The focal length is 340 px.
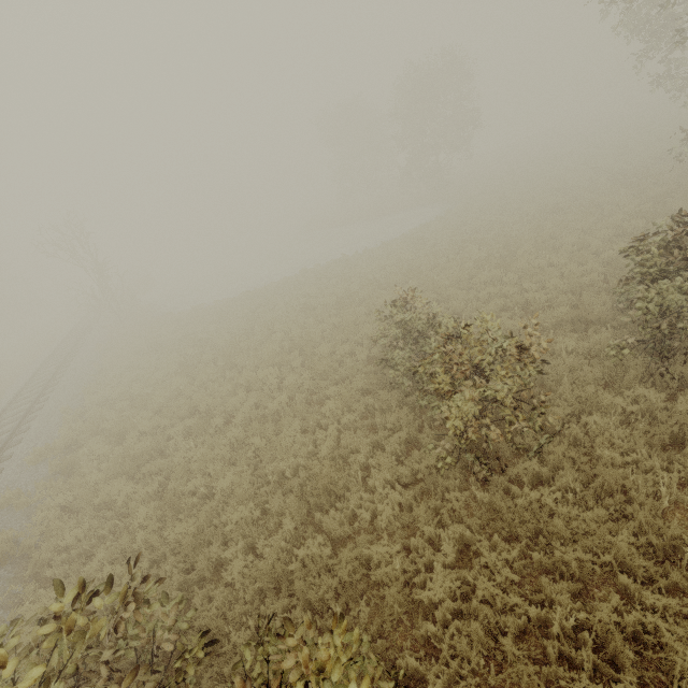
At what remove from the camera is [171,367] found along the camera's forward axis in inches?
586

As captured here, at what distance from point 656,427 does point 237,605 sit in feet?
23.1

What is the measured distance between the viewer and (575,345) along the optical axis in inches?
315

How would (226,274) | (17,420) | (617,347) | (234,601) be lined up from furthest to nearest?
(226,274)
(17,420)
(617,347)
(234,601)

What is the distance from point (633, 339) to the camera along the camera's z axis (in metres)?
6.95

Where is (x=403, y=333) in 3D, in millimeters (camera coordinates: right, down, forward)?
(1480, -253, 8531)

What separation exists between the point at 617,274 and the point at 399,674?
1071cm

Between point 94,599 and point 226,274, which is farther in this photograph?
point 226,274

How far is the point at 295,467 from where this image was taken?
25.2ft

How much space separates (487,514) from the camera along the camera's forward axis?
17.2 feet

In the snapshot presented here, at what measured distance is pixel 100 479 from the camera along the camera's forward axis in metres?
9.30

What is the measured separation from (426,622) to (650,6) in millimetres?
25514

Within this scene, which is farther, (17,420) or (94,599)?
(17,420)

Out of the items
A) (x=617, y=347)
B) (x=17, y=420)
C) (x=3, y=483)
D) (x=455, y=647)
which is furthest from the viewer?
(x=17, y=420)

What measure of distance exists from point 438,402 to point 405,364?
239cm

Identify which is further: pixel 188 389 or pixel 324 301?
pixel 324 301

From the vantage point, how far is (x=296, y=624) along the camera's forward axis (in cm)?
511

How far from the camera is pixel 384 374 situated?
10.0m

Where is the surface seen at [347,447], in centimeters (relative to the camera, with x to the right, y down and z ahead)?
(9, 235, 779)

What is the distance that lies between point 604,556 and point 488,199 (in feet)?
82.4

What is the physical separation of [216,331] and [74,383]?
7194 millimetres

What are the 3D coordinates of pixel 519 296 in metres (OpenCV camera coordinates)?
(5.35, -1.46, 10.48)
